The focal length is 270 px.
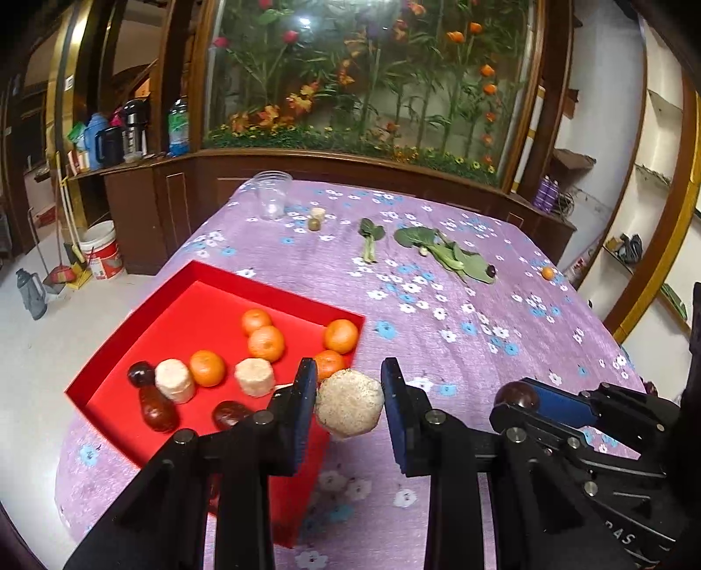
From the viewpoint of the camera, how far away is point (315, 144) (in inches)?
48.43

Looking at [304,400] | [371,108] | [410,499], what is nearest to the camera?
[304,400]

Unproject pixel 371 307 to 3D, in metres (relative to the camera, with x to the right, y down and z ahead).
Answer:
(0.029, 0.016, 0.353)

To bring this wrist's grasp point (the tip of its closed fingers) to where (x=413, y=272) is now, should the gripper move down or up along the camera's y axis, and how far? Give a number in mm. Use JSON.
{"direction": "up", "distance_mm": 71}

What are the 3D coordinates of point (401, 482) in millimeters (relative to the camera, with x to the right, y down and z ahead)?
(44, 157, 184)

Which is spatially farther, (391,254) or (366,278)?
(391,254)

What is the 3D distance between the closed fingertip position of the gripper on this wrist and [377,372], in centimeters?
15.5

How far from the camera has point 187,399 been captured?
196 millimetres

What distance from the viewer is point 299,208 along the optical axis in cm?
57.6

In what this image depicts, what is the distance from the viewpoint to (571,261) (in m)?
1.335

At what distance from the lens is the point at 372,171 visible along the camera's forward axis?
127.3 centimetres

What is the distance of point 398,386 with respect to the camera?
0.097 m

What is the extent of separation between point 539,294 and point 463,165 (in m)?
1.162

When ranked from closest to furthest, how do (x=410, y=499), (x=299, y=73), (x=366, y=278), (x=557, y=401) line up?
(x=557, y=401) < (x=410, y=499) < (x=366, y=278) < (x=299, y=73)

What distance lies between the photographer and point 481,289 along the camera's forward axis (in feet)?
1.419

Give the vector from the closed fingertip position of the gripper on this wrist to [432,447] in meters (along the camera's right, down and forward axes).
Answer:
(0.025, 0.011, -0.061)

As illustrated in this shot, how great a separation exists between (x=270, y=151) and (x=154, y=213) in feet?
2.388

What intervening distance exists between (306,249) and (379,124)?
44.76 inches

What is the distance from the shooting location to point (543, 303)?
17.23 inches

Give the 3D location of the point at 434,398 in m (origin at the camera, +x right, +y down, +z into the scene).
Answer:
(0.088, 0.107, 0.256)

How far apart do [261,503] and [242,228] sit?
1.627 feet

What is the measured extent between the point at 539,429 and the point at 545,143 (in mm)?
1858

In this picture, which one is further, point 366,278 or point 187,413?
point 366,278

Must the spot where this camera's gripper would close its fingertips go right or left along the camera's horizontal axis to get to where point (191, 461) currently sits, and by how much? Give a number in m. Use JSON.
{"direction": "left", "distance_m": 0.044}

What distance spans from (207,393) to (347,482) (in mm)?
146

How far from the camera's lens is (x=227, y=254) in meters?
0.399

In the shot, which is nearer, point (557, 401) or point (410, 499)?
point (557, 401)
